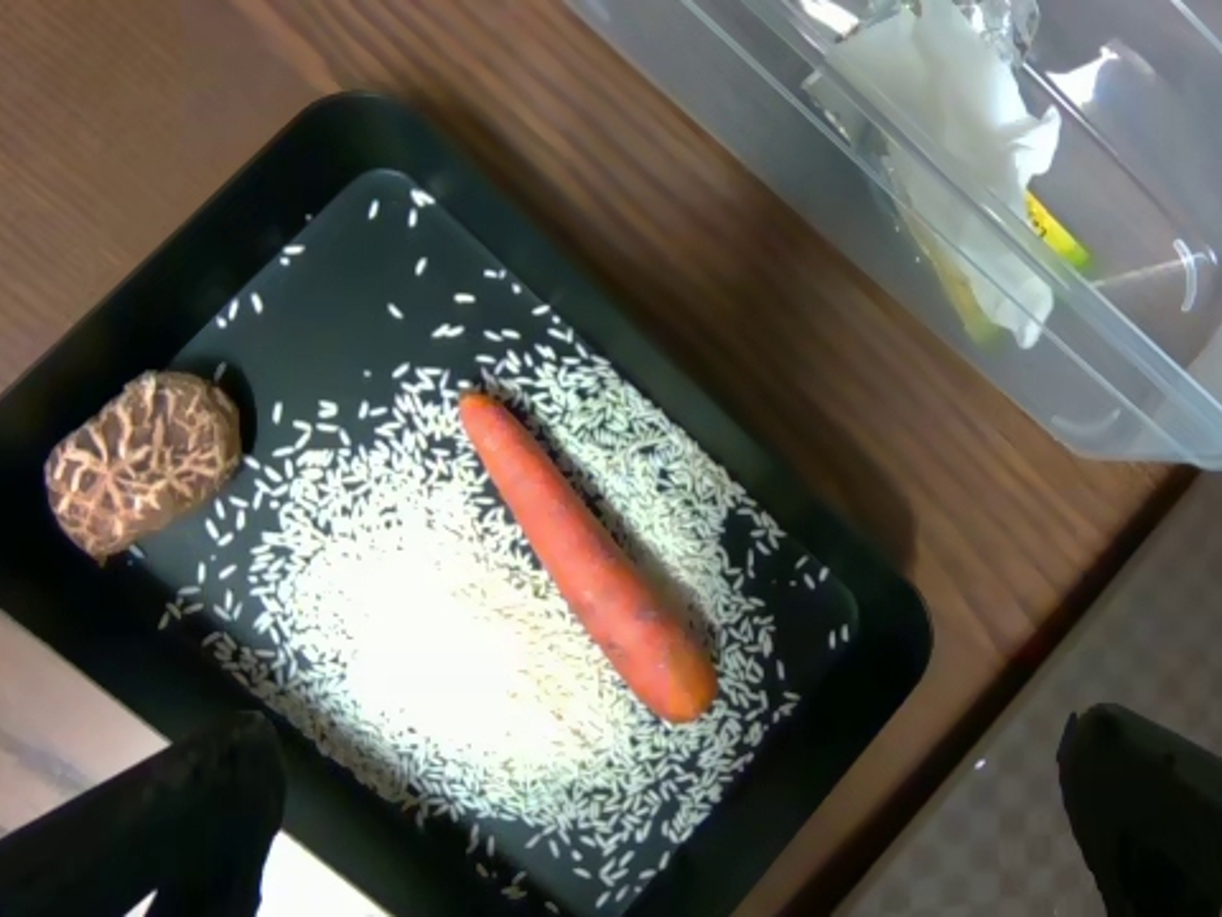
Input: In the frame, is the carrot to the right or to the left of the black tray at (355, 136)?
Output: right
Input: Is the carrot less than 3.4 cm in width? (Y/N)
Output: Y
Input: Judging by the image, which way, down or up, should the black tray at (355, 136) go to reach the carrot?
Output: down
